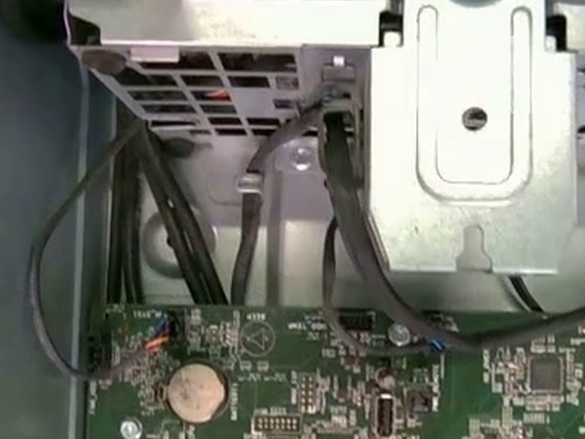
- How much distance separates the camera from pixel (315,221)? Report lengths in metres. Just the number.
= 0.245
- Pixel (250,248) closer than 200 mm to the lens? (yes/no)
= No
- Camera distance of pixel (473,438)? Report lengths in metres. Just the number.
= 0.218
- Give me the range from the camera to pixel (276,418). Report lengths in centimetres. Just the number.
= 22.2
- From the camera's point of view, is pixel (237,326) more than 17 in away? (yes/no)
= No
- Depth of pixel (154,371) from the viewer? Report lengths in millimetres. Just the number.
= 227
